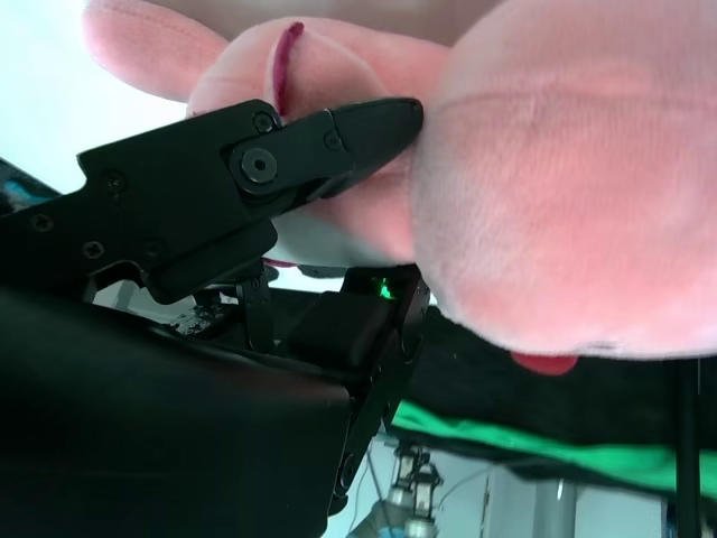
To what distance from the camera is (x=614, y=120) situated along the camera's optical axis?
77mm

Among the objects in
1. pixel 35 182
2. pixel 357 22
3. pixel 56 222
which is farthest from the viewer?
pixel 35 182

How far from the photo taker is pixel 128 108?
0.799 ft

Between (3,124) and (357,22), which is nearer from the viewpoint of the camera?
(357,22)

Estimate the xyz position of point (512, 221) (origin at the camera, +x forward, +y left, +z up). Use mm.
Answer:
(86, -29, 10)

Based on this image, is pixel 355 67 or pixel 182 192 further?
pixel 355 67

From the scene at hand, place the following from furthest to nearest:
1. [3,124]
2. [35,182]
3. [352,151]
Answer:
[35,182] → [3,124] → [352,151]

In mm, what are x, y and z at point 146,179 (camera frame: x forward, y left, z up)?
(70, 34, 15)

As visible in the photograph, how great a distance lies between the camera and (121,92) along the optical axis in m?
0.23

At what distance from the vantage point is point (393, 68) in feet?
0.36

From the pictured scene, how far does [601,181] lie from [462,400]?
0.68 m

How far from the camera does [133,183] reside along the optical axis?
2.71 inches

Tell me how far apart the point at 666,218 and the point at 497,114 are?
3.6 cm

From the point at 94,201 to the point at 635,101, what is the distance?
90 millimetres

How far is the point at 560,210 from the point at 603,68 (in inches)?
1.00

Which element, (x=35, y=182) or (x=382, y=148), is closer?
(x=382, y=148)

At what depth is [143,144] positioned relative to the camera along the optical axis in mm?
69

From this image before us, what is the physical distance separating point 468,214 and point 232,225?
0.153 feet

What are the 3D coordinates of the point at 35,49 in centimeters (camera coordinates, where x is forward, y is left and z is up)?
(21.1, 15.7, 10.7)

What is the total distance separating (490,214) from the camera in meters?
0.09

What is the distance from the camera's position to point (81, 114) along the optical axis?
25.7cm

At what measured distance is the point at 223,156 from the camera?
7.7 cm
